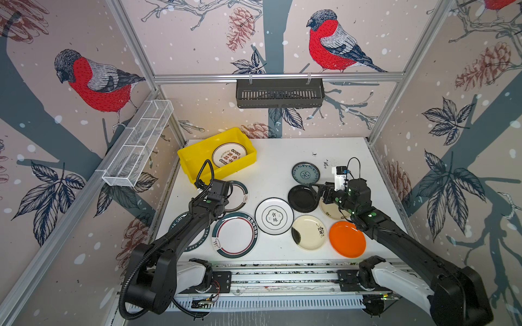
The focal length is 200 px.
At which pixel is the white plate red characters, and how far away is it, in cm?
(224, 154), 116.2 cm
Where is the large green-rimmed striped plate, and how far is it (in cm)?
(235, 235), 85.7 cm
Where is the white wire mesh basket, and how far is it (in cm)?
(124, 170), 71.1 cm
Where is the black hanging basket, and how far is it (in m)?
(251, 93), 0.975 m
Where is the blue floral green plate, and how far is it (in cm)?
(304, 173), 107.8 cm
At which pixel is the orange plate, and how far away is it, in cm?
(350, 242), 83.4 cm
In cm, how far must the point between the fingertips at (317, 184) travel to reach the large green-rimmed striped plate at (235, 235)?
41.7
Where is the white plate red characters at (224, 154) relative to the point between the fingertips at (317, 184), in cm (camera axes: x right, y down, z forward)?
-46.3, -12.7, 33.7
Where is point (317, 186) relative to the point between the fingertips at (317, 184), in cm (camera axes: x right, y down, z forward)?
-2.3, -0.3, -8.0
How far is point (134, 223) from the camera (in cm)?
83.8
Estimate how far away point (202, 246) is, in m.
0.84
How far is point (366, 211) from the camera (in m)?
0.64
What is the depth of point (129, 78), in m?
0.83
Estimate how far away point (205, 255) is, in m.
0.81
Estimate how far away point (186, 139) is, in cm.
129.0
